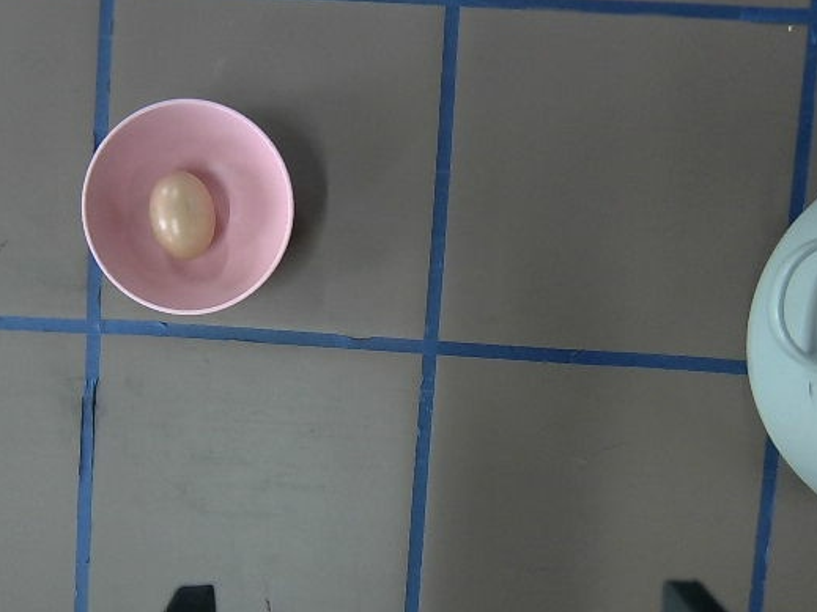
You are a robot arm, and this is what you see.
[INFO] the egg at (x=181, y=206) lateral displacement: 14.1 cm left.
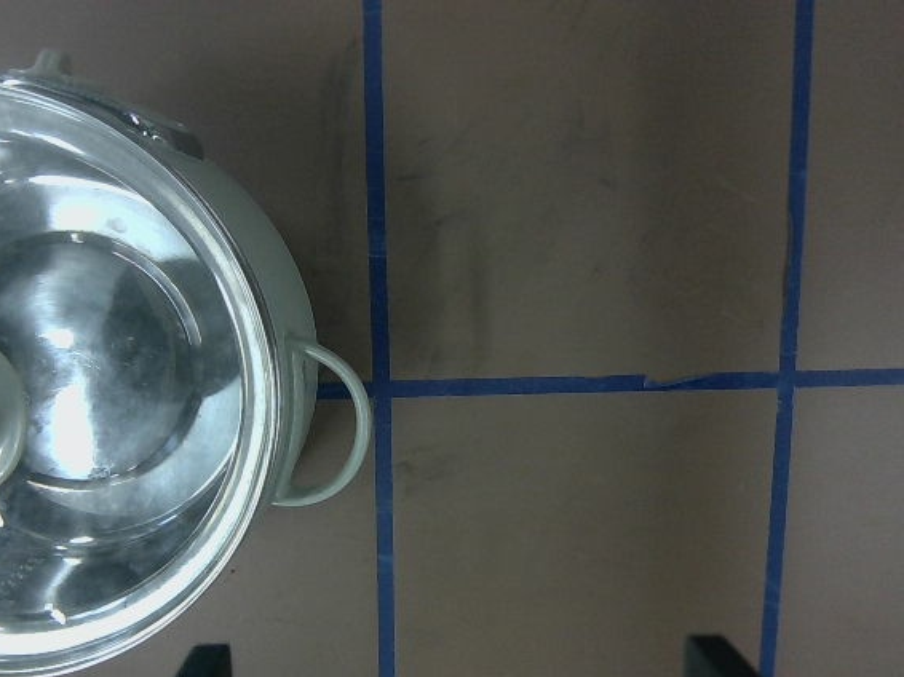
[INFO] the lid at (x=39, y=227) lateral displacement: 17.8 cm left.
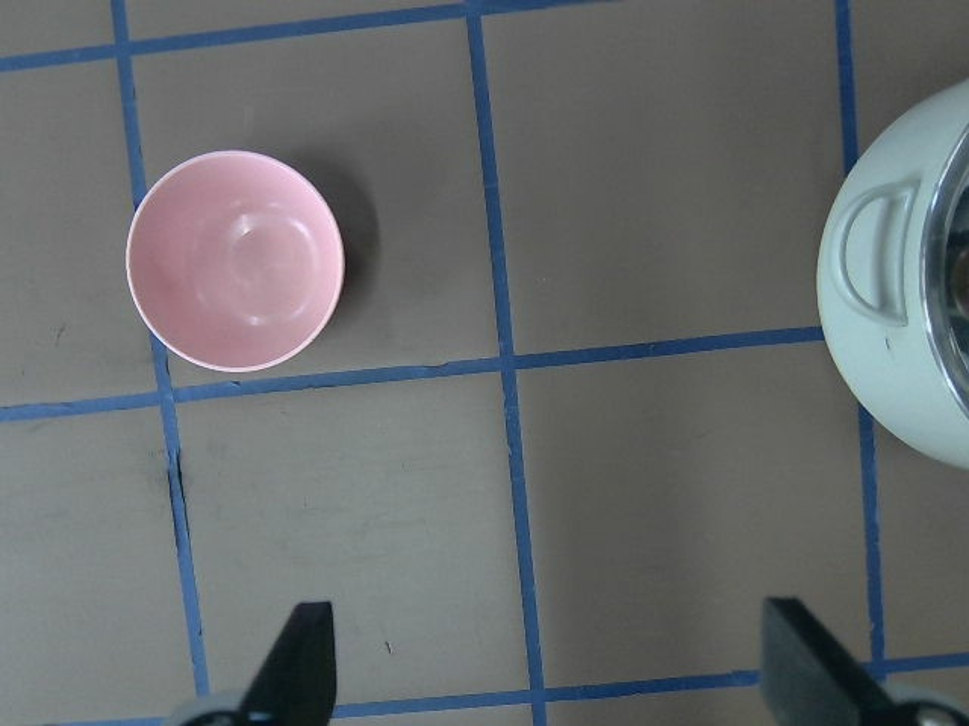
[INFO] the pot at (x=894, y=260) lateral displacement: 20.3 cm right.
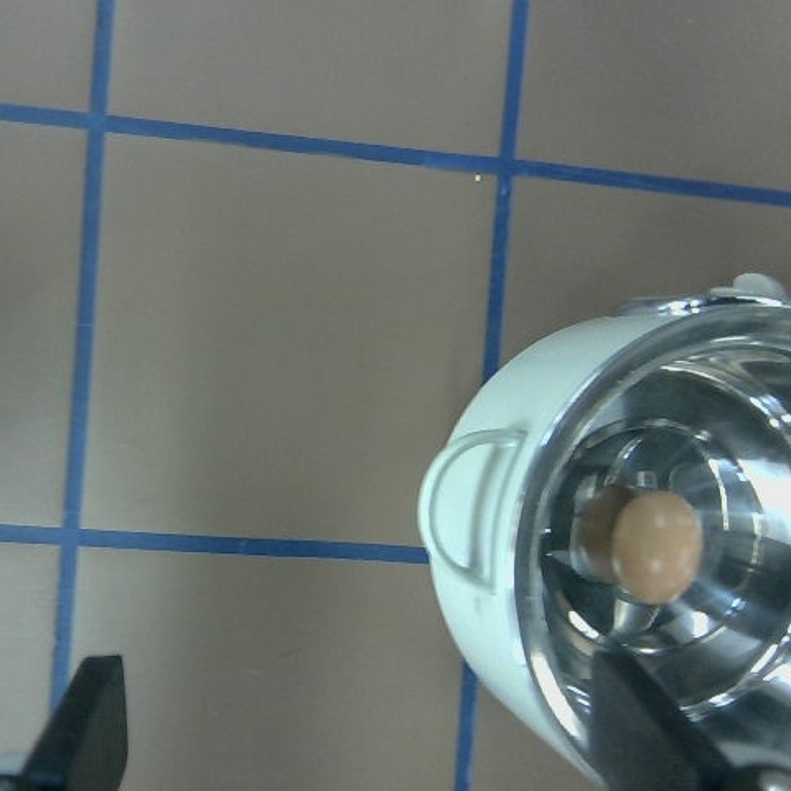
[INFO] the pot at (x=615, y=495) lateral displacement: 16.2 cm right.
